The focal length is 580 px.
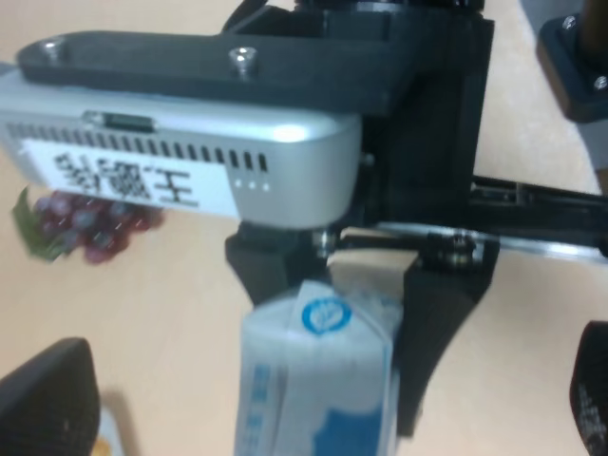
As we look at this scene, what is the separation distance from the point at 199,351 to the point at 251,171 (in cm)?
38.2

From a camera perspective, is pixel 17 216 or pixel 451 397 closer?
pixel 451 397

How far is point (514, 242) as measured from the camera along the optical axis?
173 millimetres

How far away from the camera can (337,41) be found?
0.386ft

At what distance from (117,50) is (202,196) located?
0.117 feet

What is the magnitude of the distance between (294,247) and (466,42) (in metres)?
0.081

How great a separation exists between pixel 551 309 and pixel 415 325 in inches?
11.74

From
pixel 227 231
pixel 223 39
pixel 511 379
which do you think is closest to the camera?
pixel 223 39

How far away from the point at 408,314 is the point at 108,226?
13.62 inches

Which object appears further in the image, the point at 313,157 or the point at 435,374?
the point at 435,374

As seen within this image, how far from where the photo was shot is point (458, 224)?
0.175 metres

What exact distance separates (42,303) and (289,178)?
0.469 m

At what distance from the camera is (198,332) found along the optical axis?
1.556ft

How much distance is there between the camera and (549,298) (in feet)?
1.428

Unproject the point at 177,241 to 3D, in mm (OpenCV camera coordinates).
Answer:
(-112, 15, 513)

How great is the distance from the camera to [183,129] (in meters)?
0.107

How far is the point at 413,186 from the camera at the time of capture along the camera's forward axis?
172 mm

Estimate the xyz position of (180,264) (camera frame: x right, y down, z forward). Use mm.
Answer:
(-107, 34, 503)

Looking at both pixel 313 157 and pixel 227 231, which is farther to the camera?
pixel 227 231

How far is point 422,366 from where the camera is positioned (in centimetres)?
18.2

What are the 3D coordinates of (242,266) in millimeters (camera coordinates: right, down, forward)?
(-20, 14, 194)

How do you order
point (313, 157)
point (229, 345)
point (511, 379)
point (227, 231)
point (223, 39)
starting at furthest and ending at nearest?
1. point (227, 231)
2. point (229, 345)
3. point (511, 379)
4. point (223, 39)
5. point (313, 157)

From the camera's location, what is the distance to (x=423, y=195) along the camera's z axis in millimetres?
172
